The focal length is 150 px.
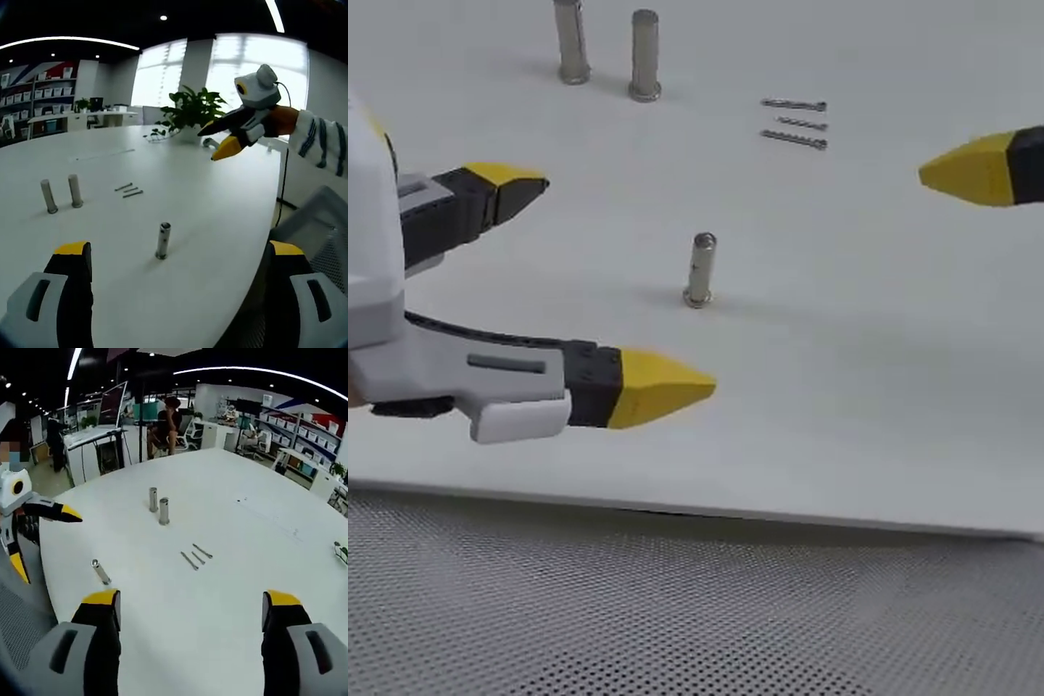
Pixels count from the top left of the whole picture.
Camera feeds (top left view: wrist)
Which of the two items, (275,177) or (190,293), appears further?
(275,177)

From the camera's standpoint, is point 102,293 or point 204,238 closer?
point 102,293

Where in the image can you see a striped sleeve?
[332,145]

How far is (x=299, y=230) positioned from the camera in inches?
8.41

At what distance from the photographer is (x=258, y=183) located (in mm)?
517

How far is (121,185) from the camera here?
1.210 ft

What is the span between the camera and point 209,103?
86.1 centimetres

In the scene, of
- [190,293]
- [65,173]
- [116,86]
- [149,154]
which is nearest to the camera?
[190,293]

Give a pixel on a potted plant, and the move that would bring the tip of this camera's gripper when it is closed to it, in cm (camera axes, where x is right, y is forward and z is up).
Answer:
[191, 108], offset (9.5, 73.0, 44.8)

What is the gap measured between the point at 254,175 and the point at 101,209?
58.7 cm

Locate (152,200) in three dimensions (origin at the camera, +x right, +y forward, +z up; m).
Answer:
(-0.047, 0.333, -0.058)

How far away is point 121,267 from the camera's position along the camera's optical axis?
17.4cm

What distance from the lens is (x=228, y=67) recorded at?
2.106m

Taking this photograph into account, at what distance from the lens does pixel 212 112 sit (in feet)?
2.705

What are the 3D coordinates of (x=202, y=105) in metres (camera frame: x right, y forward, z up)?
(0.170, 0.844, 0.411)

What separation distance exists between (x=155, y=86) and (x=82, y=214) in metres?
3.819

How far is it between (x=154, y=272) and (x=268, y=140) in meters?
2.431

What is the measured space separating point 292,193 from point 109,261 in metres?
2.575

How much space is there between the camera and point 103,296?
12.6 cm
